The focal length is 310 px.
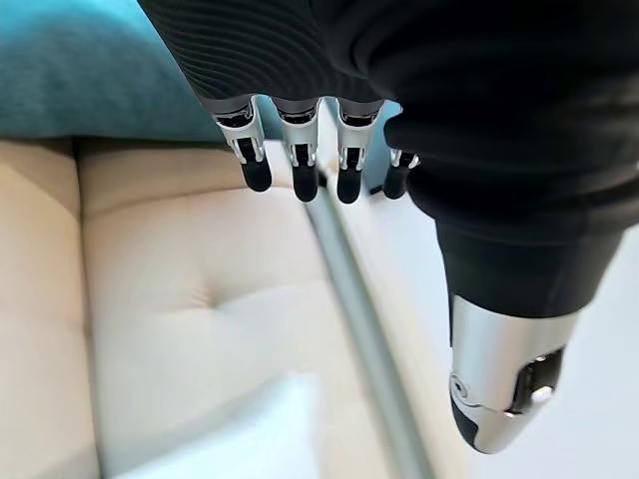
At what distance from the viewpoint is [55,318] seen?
389 millimetres

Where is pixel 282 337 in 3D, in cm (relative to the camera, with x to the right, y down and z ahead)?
(-6.5, 12.0, 45.2)

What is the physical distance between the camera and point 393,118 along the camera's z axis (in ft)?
0.205

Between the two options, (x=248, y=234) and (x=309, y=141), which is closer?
(x=309, y=141)

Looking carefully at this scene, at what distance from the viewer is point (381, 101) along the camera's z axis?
0.105 metres

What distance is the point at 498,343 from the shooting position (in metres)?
0.061

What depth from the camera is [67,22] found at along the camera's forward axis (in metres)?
0.321

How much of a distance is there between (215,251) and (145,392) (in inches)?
8.16

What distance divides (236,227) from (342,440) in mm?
352

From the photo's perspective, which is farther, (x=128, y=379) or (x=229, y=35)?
(x=128, y=379)

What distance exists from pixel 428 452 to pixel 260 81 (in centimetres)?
49.6

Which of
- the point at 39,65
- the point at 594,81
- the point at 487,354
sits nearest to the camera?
the point at 594,81

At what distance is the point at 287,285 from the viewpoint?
48.9 centimetres

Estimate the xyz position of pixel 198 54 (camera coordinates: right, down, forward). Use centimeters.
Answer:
(-3.3, -5.1, 7.9)

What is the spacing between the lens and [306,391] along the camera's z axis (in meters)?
0.430

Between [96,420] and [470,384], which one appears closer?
[470,384]

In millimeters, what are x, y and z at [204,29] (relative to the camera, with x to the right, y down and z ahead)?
(-28, -51, 70)

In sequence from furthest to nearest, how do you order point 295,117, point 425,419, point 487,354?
point 425,419 > point 295,117 > point 487,354

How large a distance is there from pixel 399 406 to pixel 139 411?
0.345 meters

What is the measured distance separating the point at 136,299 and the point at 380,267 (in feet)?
1.223

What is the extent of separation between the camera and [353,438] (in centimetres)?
42.7

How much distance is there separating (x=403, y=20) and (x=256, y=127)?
0.362 ft

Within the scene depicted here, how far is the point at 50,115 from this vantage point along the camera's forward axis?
360 millimetres
